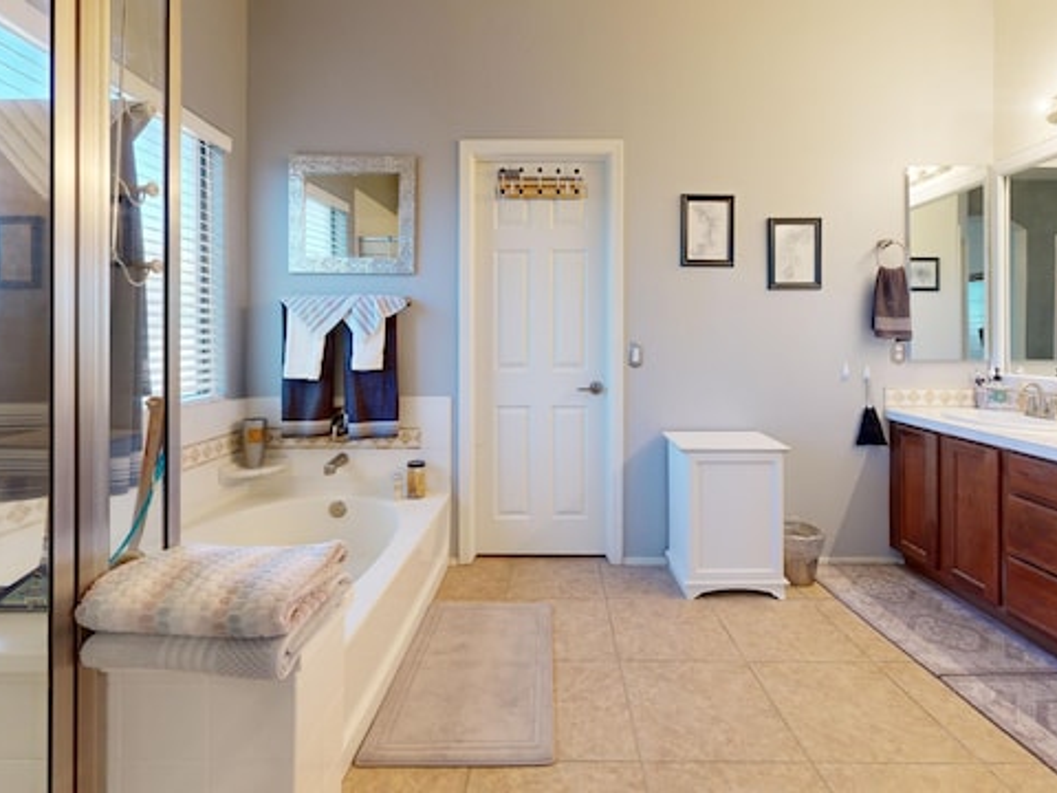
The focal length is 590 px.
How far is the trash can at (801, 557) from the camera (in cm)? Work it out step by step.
Edges: (803, 520), (803, 586)
Real size: about 31.6 cm
Size in the image = 586 - 520 = 66 px
Distance = focal length * real size / size in the image = 590 * 31.6 / 66 = 282.5 cm
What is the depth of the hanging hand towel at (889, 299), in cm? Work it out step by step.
Edges: (892, 266), (892, 339)
Real size: about 37.1 cm
Size in the image = 339 - 266 = 73 px
Distance = focal length * real size / size in the image = 590 * 37.1 / 73 = 299.8 cm
